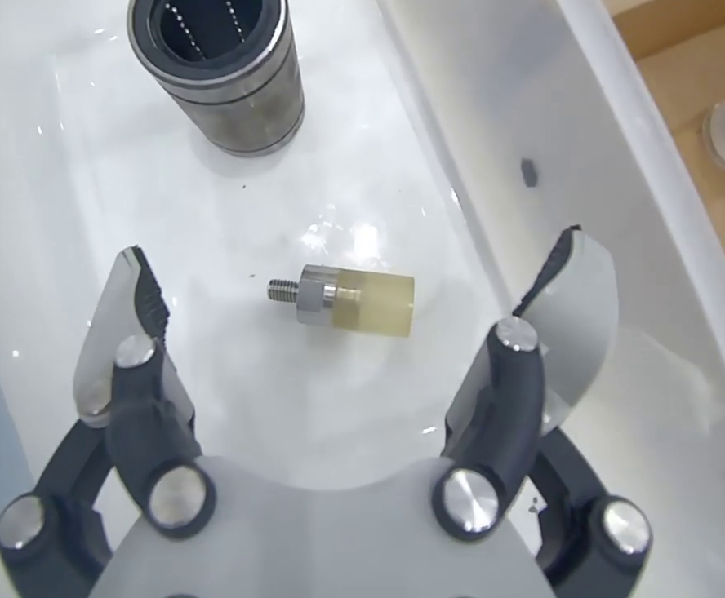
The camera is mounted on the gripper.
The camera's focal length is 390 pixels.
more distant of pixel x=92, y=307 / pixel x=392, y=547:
pixel x=92, y=307
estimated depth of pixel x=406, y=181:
0.178 meters
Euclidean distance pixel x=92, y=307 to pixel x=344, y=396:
0.122 meters
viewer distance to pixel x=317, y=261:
0.178 meters
